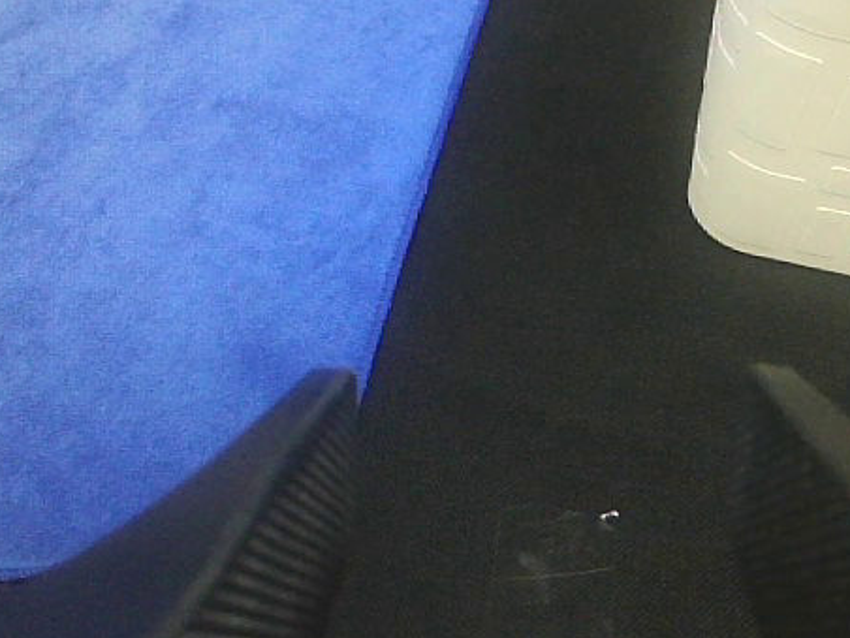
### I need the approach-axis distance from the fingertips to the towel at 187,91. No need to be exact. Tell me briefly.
Looks like 37 cm.

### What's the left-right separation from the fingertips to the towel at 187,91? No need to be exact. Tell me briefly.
From here, 17 cm left.

